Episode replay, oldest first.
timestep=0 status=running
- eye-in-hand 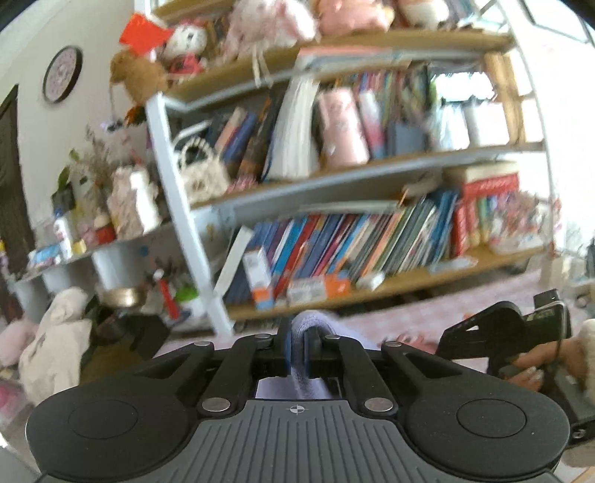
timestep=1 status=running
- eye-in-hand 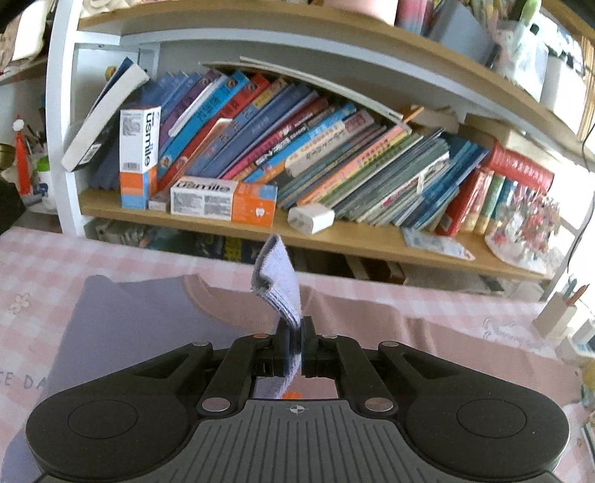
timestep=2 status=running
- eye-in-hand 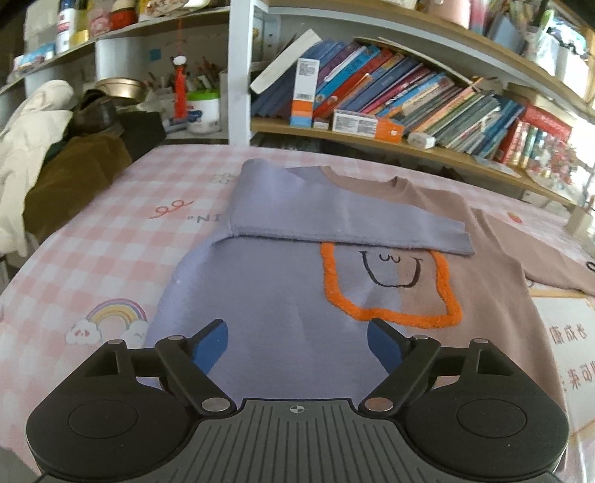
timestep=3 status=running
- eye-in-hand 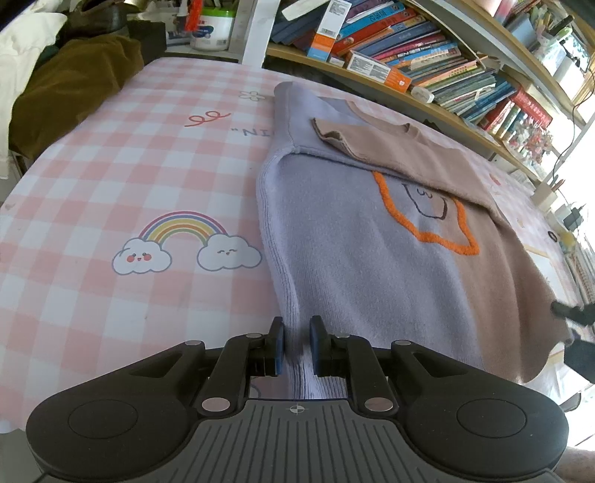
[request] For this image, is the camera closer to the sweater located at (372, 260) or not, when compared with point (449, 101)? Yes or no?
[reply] yes
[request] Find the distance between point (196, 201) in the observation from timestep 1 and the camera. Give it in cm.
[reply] approx. 34.5 cm
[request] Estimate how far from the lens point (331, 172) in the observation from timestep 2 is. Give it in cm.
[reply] approx. 41.4 cm
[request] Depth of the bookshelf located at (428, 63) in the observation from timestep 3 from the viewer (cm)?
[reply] approx. 48.8 cm
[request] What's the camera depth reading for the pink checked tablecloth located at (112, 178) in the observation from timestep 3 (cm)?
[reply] approx. 19.5 cm
